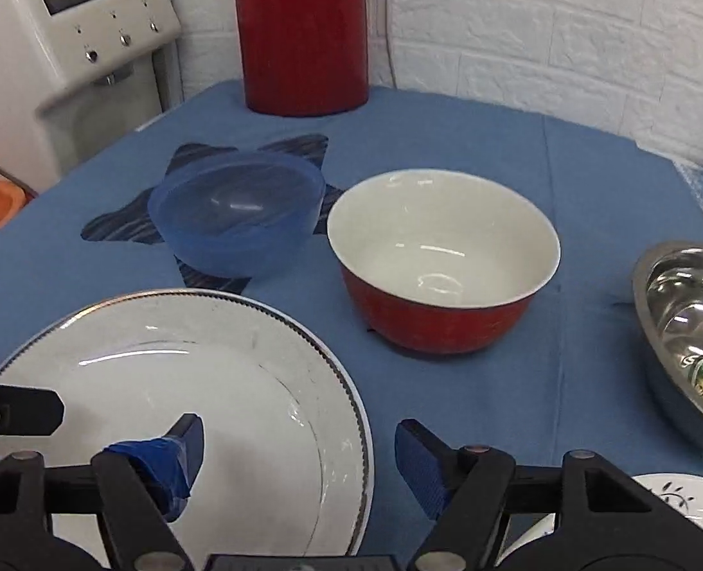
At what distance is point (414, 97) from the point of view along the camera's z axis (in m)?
0.50

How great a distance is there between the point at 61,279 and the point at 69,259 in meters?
0.02

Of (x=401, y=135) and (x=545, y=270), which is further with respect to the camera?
(x=401, y=135)

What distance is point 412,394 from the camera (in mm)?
211

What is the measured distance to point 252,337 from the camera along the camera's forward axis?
0.607 ft

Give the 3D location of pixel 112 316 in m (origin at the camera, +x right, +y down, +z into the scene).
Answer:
(-0.105, 0.013, 0.193)

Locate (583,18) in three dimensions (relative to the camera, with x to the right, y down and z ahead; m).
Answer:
(0.250, -0.281, 0.404)

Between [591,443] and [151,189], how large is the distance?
340 millimetres

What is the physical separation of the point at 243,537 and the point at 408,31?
51.4 cm

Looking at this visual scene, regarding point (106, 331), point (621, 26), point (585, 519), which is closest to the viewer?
point (585, 519)

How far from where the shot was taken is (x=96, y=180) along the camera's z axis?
0.37 m

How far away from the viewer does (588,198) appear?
0.35 m

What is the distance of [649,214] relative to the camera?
0.34m

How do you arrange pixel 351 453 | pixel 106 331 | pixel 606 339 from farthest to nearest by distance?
pixel 606 339
pixel 106 331
pixel 351 453

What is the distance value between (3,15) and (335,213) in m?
0.44

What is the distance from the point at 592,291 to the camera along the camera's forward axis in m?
0.26

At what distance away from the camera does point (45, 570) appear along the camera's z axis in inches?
1.73

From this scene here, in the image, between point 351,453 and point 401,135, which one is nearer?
point 351,453

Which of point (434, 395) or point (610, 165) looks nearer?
point (434, 395)

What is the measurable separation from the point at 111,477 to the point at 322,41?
44.1 cm

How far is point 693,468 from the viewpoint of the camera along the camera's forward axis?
0.17 meters

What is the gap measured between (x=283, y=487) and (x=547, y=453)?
113 mm

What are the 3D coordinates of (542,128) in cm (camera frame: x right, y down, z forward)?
(20.1, -16.4, 45.3)
